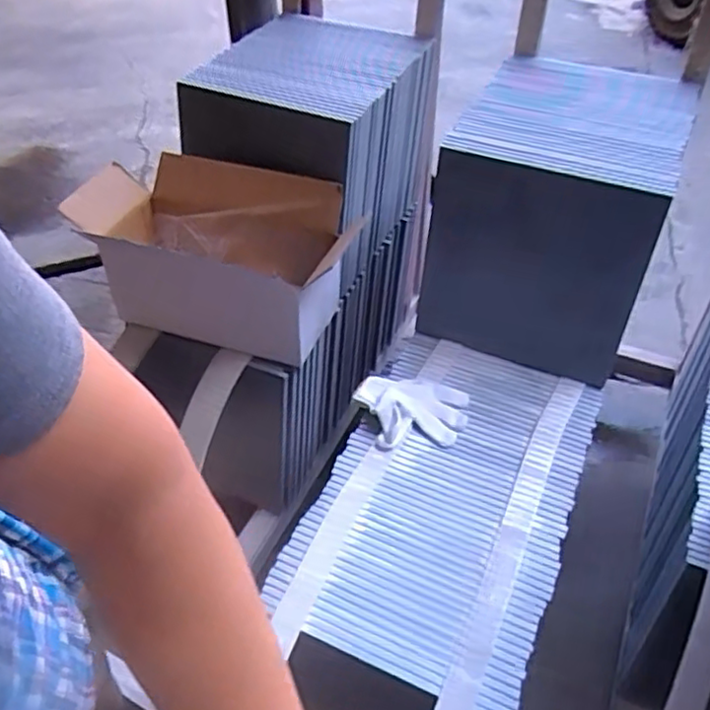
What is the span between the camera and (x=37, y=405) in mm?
255

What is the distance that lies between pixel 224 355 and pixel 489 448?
1.451ft

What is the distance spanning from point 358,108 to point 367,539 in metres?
0.620

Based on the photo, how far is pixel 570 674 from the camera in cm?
121.9

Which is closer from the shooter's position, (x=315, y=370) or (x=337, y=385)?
(x=315, y=370)

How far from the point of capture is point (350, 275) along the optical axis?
1.140 m

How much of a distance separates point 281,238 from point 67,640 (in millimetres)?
648

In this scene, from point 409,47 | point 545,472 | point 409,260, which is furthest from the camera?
point 409,260

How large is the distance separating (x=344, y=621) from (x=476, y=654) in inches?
5.89

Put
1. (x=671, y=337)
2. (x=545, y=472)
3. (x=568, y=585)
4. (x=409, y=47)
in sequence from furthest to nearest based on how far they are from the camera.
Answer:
(x=671, y=337)
(x=568, y=585)
(x=409, y=47)
(x=545, y=472)

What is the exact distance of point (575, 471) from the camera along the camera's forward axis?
0.921 meters

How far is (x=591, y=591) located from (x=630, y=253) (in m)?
0.708

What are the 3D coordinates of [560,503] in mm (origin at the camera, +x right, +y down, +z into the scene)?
(270, 195, 883)

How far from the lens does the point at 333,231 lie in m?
1.036

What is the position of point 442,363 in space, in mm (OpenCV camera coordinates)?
(137, 13, 1055)

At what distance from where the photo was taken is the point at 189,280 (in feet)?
3.194

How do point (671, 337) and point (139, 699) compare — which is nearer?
point (139, 699)

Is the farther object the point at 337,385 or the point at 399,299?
the point at 399,299

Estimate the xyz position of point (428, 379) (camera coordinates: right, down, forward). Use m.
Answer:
(0.112, 0.037, 1.022)

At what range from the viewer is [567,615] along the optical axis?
127.9 centimetres

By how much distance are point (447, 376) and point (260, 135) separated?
0.502 metres

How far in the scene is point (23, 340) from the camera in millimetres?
246

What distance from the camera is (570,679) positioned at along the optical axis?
1214 mm
